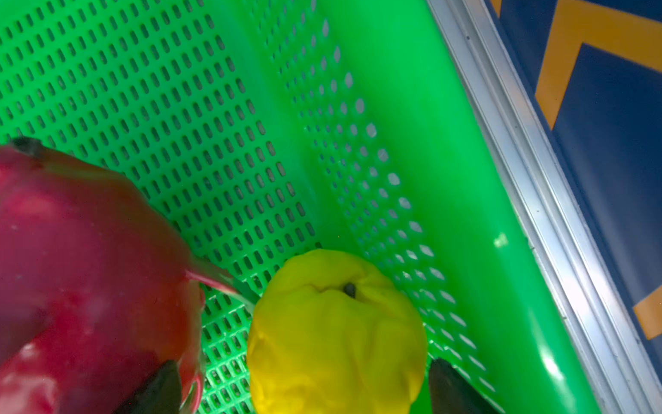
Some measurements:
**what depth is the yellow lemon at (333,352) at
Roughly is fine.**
around 89 mm

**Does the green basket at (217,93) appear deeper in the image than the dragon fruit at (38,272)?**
yes

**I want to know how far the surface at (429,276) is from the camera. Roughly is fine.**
around 94 mm

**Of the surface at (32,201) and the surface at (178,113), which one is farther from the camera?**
the surface at (178,113)

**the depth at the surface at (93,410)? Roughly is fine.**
around 69 mm

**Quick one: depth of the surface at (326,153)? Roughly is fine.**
around 132 mm

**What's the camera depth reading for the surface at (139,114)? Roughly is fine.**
around 151 mm

